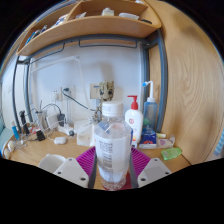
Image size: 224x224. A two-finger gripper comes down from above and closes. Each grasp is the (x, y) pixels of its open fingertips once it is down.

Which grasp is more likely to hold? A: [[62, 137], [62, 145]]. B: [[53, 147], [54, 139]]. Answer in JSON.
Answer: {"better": "A", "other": "slips"}

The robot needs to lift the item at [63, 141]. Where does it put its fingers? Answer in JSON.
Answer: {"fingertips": [[52, 143], [68, 138]]}

